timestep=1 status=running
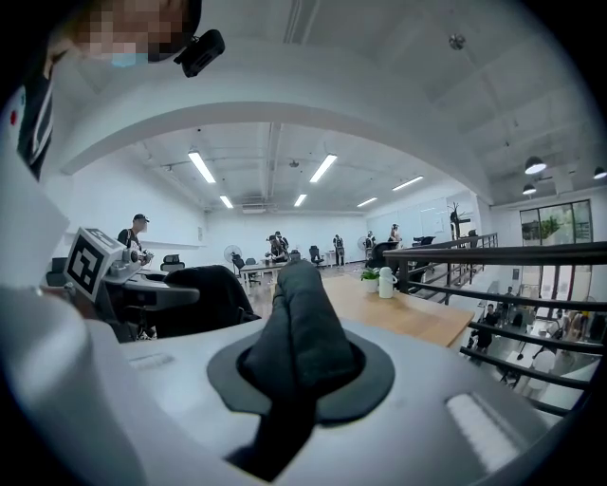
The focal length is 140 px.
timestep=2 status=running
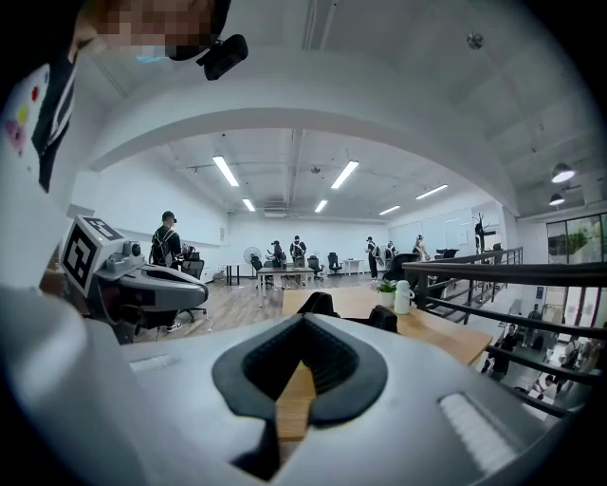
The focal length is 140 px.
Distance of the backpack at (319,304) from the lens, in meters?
about 0.45 m
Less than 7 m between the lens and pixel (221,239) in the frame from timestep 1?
yes
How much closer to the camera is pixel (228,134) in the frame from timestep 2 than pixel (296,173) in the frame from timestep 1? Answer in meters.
2.14 m
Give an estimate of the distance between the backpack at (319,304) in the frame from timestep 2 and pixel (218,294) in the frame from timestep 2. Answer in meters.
about 3.89 m
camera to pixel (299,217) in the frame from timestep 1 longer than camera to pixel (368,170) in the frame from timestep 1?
yes
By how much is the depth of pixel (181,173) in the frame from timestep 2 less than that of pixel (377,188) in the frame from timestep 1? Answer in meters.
2.90 m
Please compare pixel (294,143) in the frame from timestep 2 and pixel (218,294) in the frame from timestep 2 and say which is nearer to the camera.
pixel (294,143) in the frame from timestep 2
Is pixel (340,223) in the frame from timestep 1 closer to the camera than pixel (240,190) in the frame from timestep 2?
no
